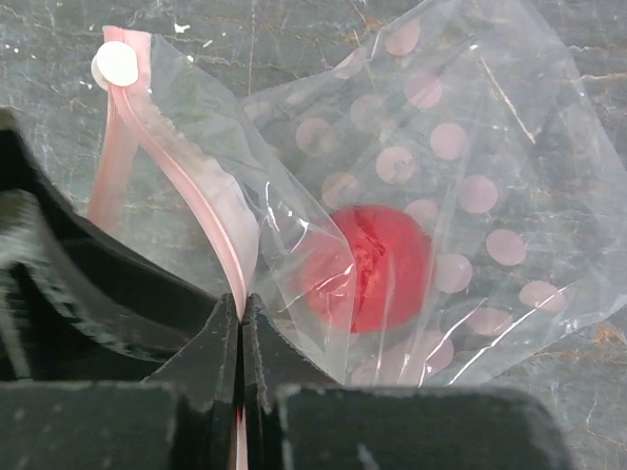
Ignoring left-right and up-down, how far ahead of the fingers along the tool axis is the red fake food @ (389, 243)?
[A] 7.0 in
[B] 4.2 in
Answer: [B]
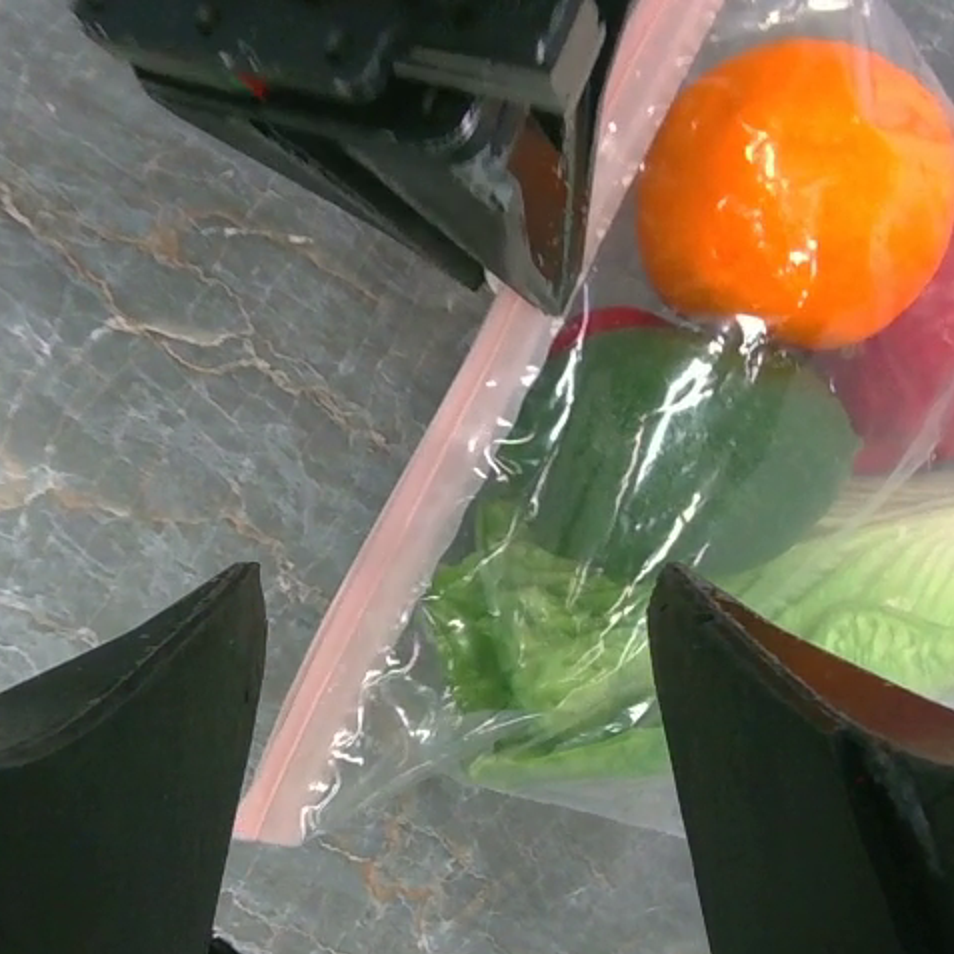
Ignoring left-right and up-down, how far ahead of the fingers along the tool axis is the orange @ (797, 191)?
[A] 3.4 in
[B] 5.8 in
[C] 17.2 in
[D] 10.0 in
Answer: [A]
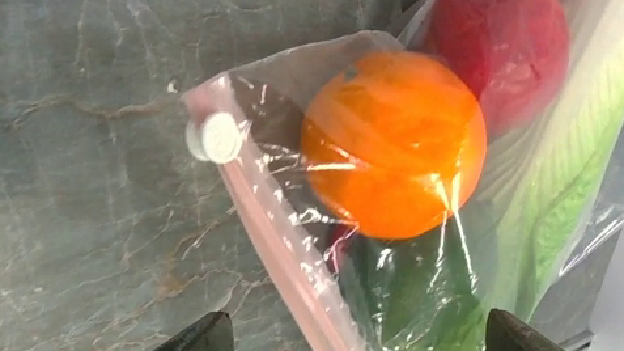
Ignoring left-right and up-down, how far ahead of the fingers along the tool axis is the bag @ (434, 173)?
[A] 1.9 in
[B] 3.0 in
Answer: [B]
